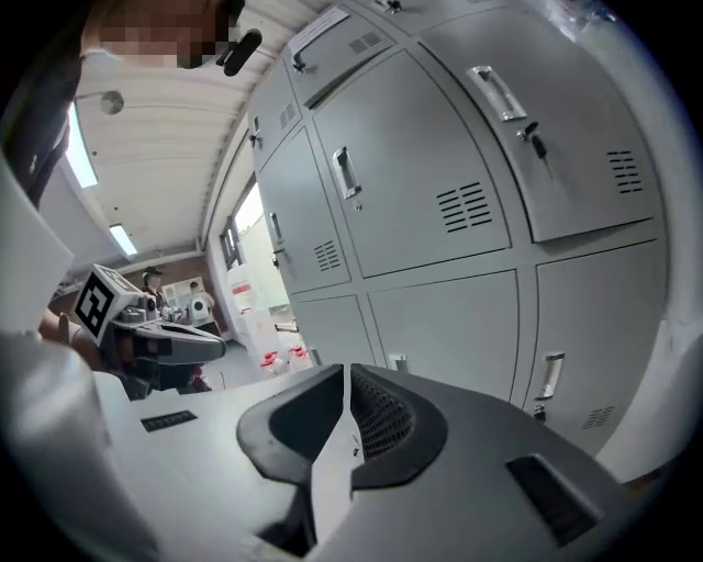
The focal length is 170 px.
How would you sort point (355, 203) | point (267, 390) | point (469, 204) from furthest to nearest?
point (355, 203) → point (469, 204) → point (267, 390)

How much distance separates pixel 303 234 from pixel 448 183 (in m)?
0.336

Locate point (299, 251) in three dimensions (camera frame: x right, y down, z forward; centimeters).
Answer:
(-14.1, -8.0, 43.5)

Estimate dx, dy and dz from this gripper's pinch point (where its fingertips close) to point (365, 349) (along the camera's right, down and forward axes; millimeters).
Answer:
(39, 106, 264)

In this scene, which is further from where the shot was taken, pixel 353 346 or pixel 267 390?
pixel 353 346

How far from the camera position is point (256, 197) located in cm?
182.4

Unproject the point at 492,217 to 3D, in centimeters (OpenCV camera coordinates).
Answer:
(19.1, -8.6, 17.7)

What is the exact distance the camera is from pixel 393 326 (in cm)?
31.3

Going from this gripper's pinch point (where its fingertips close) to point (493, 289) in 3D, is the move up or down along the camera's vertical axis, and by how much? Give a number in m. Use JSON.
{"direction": "up", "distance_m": 0.042}

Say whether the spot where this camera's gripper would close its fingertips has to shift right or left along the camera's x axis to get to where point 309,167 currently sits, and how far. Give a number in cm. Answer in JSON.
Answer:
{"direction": "left", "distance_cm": 9.4}

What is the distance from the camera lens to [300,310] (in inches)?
19.49

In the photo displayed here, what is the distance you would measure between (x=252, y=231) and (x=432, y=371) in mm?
2525

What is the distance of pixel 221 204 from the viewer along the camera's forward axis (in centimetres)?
195.4

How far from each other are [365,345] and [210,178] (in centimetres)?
277.4

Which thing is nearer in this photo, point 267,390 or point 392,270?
point 267,390

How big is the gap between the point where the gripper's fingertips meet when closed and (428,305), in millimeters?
207

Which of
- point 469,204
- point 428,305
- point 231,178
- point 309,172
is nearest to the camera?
point 469,204

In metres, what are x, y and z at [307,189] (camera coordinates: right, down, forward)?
(-0.108, -0.223, 0.365)

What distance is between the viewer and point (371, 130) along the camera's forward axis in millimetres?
238

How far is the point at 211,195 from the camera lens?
5.795 ft

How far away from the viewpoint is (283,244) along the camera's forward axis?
1.540ft

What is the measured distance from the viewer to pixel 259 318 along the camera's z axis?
55.93 inches

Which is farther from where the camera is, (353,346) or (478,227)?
(353,346)

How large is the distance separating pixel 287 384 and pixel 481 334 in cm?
27.4

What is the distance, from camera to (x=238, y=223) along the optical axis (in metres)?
2.313

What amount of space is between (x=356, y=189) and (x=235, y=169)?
2.114 metres

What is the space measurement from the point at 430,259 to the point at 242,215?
9.249 ft
